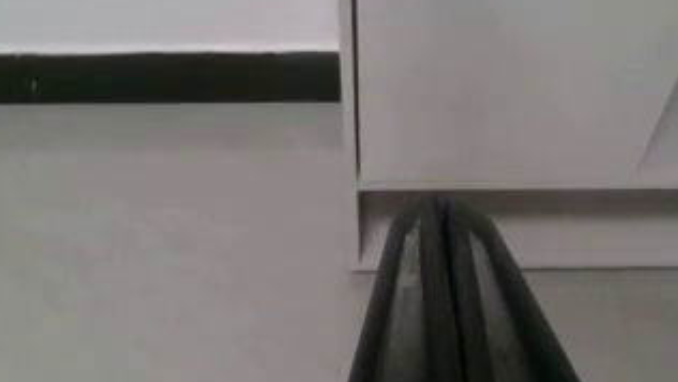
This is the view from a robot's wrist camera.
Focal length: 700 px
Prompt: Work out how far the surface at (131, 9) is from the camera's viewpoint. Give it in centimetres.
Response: 85.5 centimetres

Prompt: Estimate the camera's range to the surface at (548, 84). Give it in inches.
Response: 22.1 inches

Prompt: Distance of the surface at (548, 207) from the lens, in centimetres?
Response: 76.3 centimetres

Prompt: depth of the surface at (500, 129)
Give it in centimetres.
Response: 59.9 centimetres

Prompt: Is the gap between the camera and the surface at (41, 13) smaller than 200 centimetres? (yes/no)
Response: yes

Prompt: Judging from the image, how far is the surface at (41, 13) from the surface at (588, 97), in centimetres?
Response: 64.1 centimetres

